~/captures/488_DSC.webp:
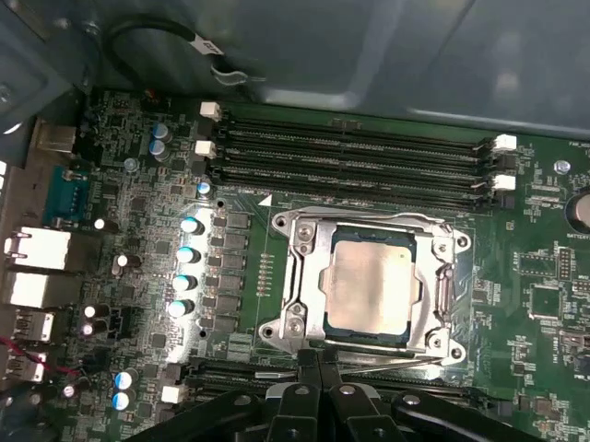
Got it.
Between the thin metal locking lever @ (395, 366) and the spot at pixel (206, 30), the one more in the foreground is the spot at pixel (206, 30).
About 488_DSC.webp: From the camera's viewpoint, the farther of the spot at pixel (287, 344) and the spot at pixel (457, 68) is the spot at pixel (287, 344).
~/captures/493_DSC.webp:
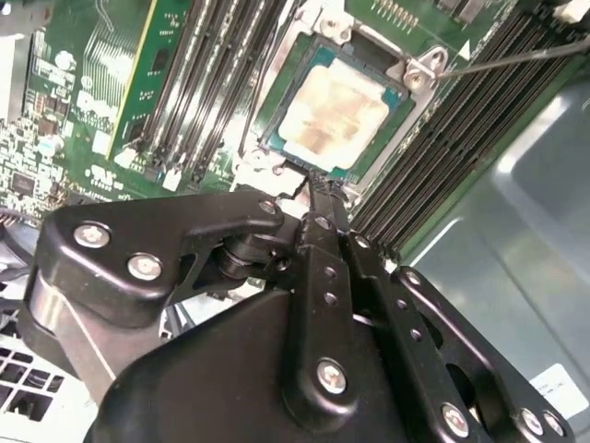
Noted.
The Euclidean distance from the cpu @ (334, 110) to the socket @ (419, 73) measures 4.1 centimeters.
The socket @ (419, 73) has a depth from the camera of 16.5 centimeters.
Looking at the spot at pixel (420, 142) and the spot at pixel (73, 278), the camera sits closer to the spot at pixel (73, 278).
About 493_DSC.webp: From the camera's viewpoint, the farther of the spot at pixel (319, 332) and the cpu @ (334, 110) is the cpu @ (334, 110).
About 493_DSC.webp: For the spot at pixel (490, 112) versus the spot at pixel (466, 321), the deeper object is the spot at pixel (490, 112).
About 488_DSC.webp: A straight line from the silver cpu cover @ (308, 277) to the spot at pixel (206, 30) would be 11.8 centimeters long.
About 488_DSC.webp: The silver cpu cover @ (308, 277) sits 17.9 centimeters from the camera.
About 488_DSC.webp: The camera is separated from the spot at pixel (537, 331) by 18.3 centimeters.
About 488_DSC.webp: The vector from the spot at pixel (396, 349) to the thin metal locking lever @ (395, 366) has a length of 1.0 centimeters.
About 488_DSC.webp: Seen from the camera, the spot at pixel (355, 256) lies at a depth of 17.9 centimeters.
